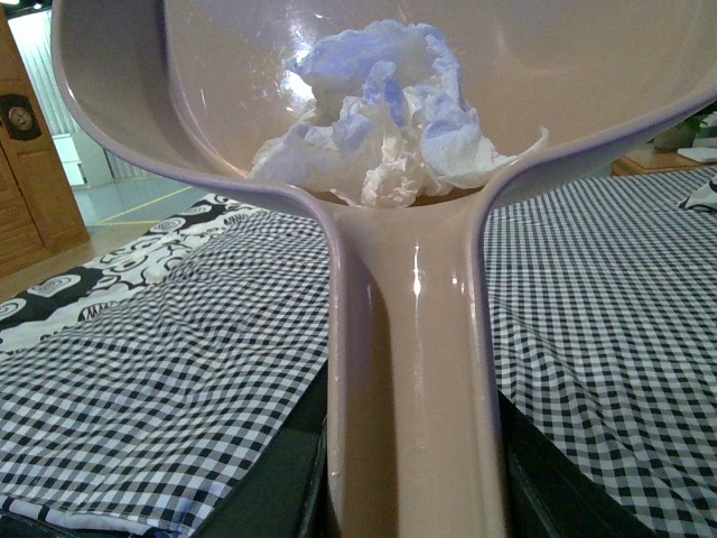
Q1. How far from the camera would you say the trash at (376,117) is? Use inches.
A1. approximately 4.9 in

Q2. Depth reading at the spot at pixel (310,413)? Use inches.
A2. approximately 3.1 in

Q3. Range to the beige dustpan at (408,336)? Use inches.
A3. approximately 3.4 in

